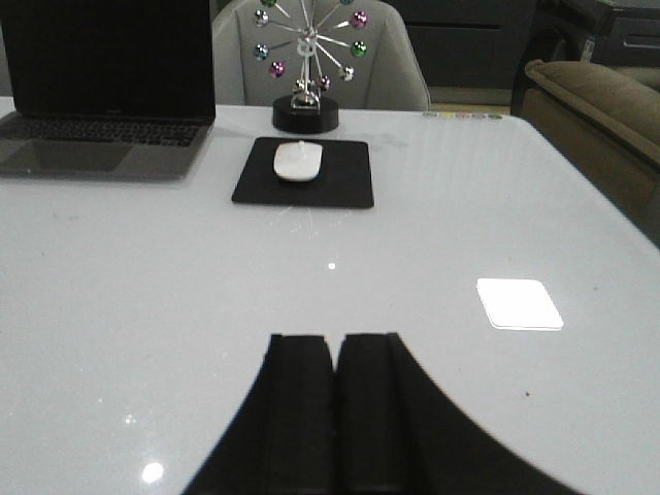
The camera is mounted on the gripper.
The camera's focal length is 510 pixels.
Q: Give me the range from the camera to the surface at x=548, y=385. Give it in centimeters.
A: 36.9 cm
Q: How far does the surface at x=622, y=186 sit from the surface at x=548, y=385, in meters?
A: 0.950 m
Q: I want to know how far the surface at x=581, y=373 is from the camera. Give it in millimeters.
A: 379 mm
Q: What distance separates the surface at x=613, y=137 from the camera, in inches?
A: 46.9 in
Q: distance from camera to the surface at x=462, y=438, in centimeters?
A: 7.7 cm
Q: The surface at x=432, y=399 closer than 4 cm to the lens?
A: no
